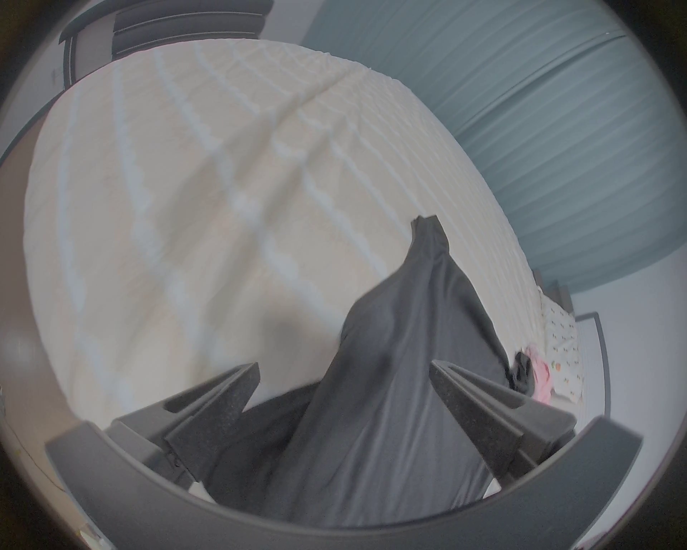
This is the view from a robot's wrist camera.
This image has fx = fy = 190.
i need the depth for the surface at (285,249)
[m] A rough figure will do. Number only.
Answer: 0.14
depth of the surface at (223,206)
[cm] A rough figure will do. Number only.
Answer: 12
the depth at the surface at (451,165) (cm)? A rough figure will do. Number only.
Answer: 48
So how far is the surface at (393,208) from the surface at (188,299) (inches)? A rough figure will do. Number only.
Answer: 9
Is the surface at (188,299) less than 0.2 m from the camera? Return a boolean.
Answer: True
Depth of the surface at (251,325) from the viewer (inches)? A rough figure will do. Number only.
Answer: 4
